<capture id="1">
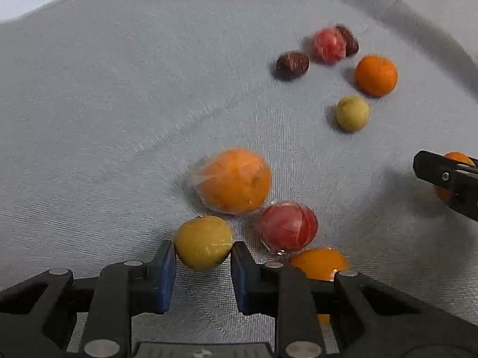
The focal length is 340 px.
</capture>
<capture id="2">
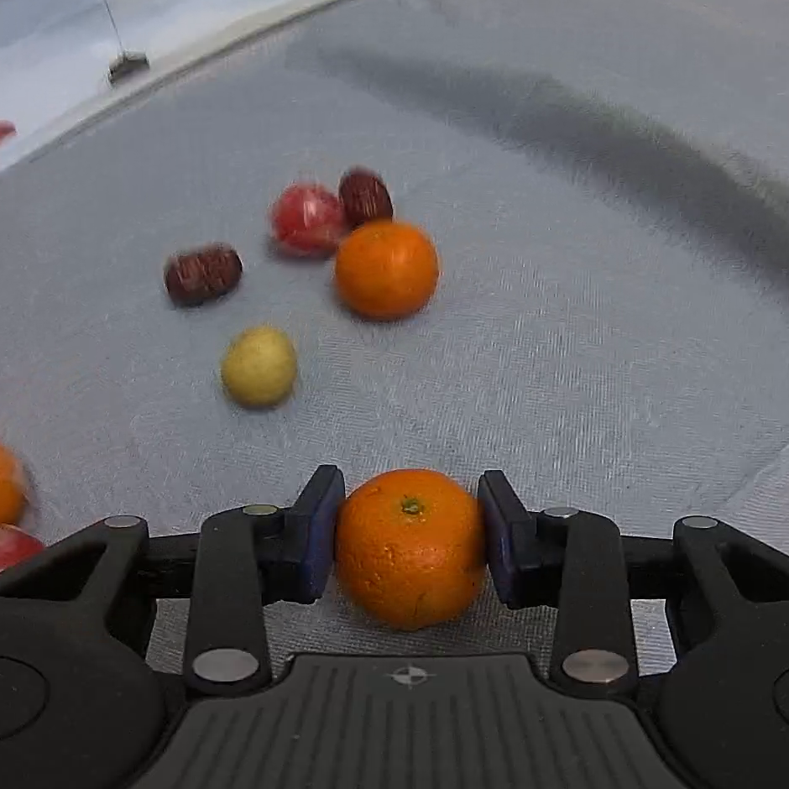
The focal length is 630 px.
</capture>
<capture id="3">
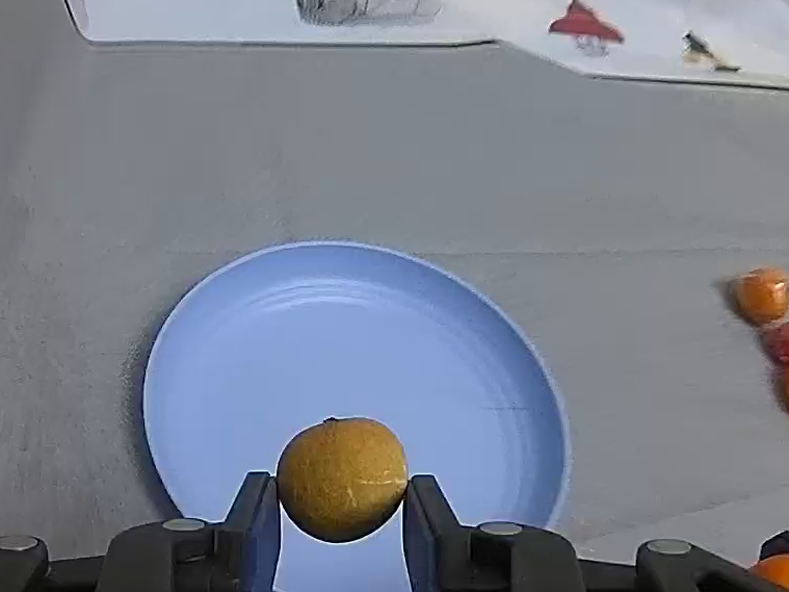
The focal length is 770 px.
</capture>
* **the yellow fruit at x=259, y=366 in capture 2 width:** 0.025 meters
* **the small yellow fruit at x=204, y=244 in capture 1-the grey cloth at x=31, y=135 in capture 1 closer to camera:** the small yellow fruit
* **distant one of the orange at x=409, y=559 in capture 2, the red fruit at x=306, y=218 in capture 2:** the red fruit
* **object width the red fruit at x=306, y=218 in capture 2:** 0.029 meters
